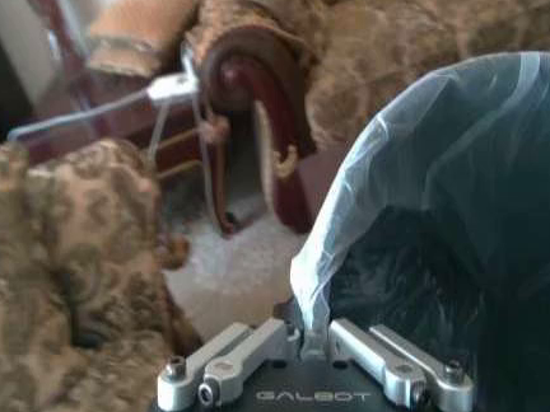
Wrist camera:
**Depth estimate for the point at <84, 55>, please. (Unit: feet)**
The image puts the point at <84, 55> at a depth of 6.1 feet.

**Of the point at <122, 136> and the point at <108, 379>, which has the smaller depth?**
In the depth comparison of the point at <122, 136> and the point at <108, 379>, the closer one is the point at <108, 379>.

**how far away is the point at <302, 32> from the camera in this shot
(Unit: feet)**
The z-distance from the camera to the point at <302, 32> is 4.6 feet.

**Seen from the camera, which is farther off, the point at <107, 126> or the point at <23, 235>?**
Measured from the camera, the farther of the point at <107, 126> and the point at <23, 235> is the point at <107, 126>.

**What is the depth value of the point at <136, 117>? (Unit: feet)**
The point at <136, 117> has a depth from the camera of 4.8 feet.

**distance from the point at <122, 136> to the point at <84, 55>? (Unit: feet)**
distance from the point at <122, 136> to the point at <84, 55> is roughly 2.2 feet

